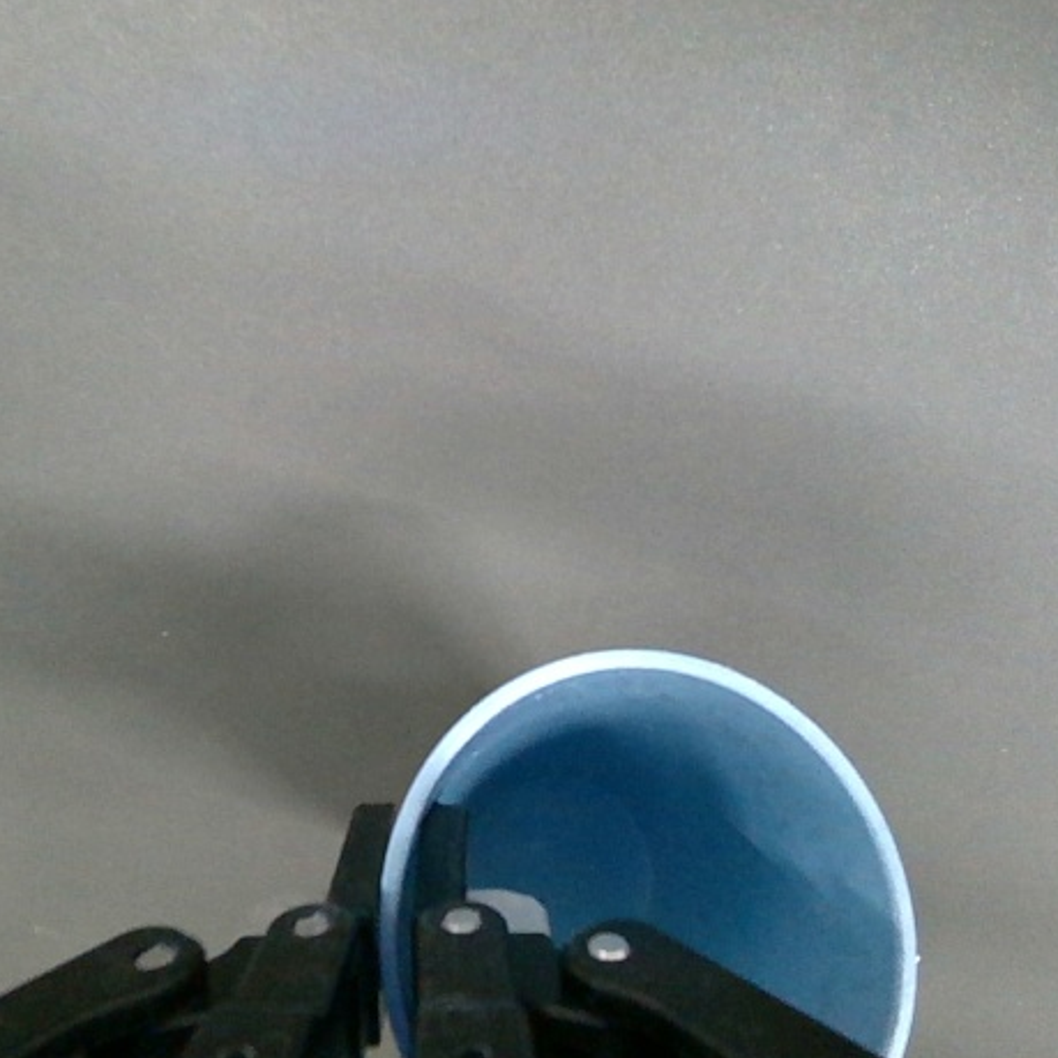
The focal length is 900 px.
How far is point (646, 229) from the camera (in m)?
0.199
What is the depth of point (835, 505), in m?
0.238
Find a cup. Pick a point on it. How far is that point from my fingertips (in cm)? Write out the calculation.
Where the fingertips would meet: pixel (412, 896), depth ≈ 16.4 cm
Cup: pixel (641, 784), depth ≈ 19.6 cm
Forward = object depth - fingertip depth = 19.6 - 16.4 = 3.2 cm
Right of the fingertips ≈ 4.8 cm
Down from the fingertips ≈ -1.3 cm
Distance = √(forward² + right² + down²) = √(3.2² + 4.8² + (-1.3)²) = 5.9 cm
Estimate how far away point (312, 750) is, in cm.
26.2
